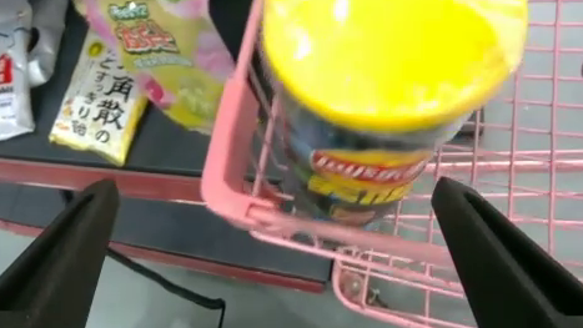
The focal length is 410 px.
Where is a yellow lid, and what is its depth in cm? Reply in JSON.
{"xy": [395, 54], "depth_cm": 10.0}
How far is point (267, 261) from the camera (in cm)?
84.1
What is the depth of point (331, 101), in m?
0.103
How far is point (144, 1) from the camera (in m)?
0.347
